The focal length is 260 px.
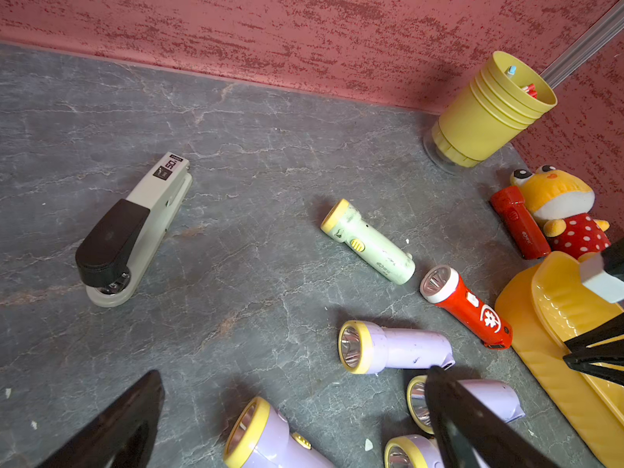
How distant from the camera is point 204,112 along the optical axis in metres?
0.357

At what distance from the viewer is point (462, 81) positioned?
1.924 ft

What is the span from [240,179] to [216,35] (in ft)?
0.722

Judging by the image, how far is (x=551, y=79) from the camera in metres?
0.641

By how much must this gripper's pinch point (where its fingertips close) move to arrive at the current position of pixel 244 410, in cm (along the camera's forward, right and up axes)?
(12.1, -5.0, -8.7)

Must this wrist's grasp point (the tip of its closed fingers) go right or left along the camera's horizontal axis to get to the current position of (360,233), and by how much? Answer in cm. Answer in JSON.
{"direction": "right", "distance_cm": 6.2}

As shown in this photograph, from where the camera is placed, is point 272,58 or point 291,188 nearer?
point 291,188

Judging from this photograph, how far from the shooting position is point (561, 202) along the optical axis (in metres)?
0.485

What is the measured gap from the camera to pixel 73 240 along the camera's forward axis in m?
0.228

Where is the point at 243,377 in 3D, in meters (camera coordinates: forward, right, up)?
(0.234, -0.062, -0.121)

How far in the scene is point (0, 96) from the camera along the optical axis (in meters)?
0.259

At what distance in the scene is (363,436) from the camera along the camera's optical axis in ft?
0.826

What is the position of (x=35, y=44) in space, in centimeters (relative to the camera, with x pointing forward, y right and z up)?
(32.2, -36.9, 23.6)

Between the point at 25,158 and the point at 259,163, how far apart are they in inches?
9.51

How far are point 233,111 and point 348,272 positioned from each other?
27.1 centimetres

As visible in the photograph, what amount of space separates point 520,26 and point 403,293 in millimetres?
536

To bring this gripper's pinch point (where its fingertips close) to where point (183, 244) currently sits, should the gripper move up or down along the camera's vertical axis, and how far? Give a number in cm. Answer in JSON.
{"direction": "up", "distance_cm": 4.0}

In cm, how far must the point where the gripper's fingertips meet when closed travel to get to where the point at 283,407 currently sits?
17.2

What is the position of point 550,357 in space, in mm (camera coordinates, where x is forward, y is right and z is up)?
(329, 279, -135)

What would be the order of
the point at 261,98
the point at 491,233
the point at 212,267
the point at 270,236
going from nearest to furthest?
the point at 212,267 < the point at 270,236 < the point at 261,98 < the point at 491,233

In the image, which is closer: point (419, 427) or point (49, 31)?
point (419, 427)

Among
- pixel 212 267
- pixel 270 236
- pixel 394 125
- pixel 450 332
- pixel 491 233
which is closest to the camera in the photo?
pixel 212 267

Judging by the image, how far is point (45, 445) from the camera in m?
0.169

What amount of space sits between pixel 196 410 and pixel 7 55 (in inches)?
16.91

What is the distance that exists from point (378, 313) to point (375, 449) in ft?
0.403

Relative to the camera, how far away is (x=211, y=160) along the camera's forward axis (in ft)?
1.070

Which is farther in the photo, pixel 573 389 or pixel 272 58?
pixel 272 58
